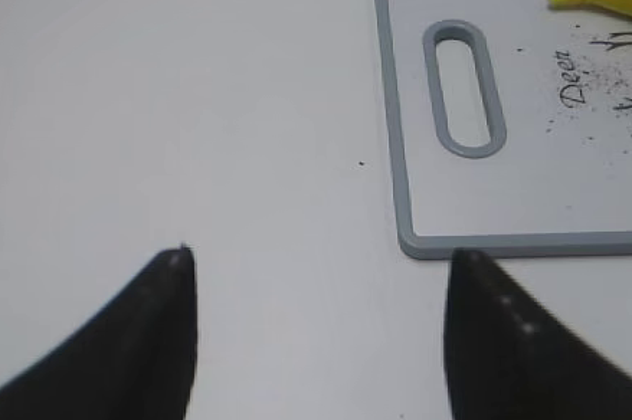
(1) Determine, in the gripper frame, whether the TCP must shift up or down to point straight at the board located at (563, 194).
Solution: down
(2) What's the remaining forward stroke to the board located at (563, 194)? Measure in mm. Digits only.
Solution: 244
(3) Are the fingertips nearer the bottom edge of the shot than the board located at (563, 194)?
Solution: yes
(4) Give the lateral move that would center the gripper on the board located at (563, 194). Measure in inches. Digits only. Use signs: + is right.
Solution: 5.3
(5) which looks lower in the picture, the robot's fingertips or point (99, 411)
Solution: point (99, 411)
